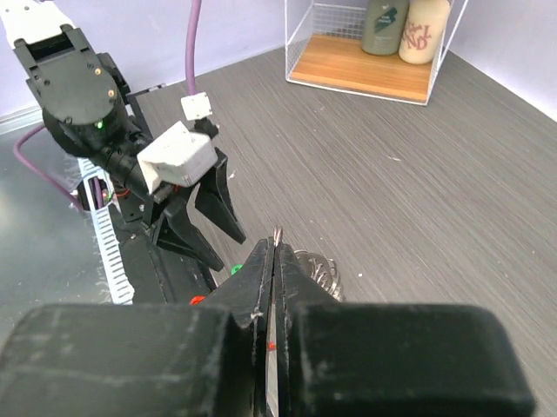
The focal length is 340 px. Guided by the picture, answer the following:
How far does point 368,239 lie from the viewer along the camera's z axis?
51.9 centimetres

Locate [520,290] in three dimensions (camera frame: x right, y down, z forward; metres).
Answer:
(0.332, 0.114, 0.464)

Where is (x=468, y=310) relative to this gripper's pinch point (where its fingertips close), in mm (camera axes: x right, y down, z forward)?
(22, -7, -115)

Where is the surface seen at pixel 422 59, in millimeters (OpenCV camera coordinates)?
(310, -323, 733)

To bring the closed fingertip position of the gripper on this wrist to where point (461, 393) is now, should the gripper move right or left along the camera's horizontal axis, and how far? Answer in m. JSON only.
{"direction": "right", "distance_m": 0.019}

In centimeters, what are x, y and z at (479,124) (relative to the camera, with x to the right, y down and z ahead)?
(38.3, -16.1, 64.9)

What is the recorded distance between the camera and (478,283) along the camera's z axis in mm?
472

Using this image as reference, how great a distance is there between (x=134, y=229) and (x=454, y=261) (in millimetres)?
492

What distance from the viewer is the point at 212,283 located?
49.2cm

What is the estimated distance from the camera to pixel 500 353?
32mm

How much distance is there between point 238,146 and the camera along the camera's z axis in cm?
64.4

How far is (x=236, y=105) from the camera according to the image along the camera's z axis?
2.333 ft

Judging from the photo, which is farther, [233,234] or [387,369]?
[233,234]

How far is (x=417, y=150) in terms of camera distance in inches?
24.34

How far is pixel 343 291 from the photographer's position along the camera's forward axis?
475 mm

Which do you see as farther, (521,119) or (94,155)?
(521,119)

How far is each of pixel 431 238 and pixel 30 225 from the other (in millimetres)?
644

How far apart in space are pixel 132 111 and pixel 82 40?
39.7cm

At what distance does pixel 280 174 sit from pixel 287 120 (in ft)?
0.46

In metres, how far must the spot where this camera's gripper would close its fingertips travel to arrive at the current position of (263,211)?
0.41

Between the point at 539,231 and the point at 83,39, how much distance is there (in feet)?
2.14

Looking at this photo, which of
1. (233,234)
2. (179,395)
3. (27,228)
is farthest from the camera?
(27,228)

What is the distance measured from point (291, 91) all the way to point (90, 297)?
0.54m

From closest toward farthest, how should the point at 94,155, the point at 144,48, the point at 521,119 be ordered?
1. the point at 94,155
2. the point at 521,119
3. the point at 144,48

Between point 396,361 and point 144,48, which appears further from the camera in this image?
point 144,48

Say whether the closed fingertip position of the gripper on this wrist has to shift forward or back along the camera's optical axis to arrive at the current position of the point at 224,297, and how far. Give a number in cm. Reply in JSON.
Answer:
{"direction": "back", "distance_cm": 6.6}

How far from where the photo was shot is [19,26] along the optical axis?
1.076ft
